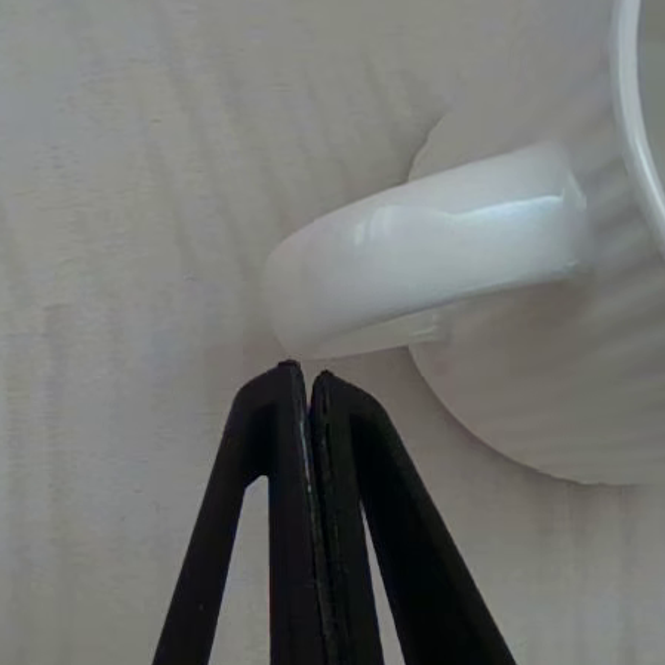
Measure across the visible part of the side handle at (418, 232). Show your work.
Physical size ≈ 1.7 cm
Edge pixels: (400, 184), (447, 307)
Size in pixels = √((447 − 400)² + (307 − 184)²) = 132 px
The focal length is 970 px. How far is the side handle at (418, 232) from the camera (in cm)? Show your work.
Distance from the camera = focal length × physical size / size in pixels = 970 × 1.7 / 132 = 12.5 cm
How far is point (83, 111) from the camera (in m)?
0.200
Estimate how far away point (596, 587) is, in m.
0.206
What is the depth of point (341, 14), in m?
0.211
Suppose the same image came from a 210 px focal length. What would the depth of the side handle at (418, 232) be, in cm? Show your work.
Distance from the camera = focal length × physical size / size in pixels = 210 × 1.7 / 132 = 2.7 cm
